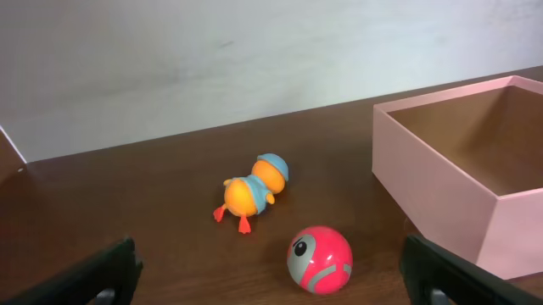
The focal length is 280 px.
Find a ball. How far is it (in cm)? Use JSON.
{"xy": [319, 257], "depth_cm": 22.5}
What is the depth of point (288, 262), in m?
0.247
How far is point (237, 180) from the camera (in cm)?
34.5
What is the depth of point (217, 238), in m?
0.337
